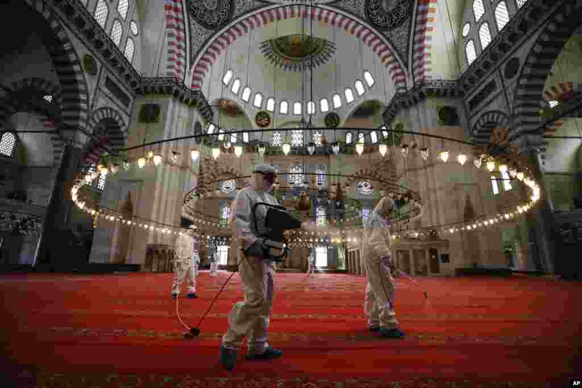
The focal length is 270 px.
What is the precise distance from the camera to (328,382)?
5.15 ft

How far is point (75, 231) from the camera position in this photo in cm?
1487

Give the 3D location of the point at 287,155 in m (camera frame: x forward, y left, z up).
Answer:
(21.95, 0.25, 3.06)

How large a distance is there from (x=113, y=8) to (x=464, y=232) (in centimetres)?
1860

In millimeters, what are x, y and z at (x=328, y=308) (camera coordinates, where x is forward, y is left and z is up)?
(4086, -566, -1709)

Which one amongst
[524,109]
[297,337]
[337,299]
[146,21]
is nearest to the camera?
[297,337]

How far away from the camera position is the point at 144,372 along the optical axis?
1.66 metres

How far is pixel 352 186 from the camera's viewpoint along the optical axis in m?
21.9

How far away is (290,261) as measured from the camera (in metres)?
21.1

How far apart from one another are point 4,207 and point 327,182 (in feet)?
62.1

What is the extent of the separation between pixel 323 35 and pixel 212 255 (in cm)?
1729

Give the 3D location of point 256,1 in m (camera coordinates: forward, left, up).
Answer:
(15.30, 1.96, 10.80)

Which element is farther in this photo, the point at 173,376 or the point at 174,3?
the point at 174,3

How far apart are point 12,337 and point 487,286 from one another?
9254 millimetres

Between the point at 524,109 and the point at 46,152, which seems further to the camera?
the point at 46,152

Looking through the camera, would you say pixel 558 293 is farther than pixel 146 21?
No

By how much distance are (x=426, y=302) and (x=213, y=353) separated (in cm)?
383

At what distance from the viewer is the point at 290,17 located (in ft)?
51.8

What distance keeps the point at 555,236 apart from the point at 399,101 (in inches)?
363

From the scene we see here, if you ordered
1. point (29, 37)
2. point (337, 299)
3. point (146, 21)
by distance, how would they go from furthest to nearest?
point (146, 21) > point (29, 37) > point (337, 299)

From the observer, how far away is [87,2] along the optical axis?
1067 cm

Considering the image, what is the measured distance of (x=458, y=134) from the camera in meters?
13.3

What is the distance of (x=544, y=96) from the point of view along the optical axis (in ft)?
38.9
